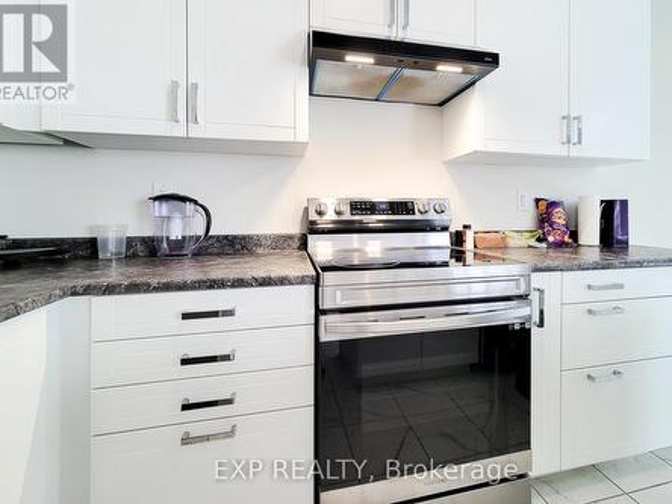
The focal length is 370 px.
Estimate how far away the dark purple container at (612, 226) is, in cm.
209.6
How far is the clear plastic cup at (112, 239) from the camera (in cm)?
153.8
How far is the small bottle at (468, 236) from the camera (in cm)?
193.2
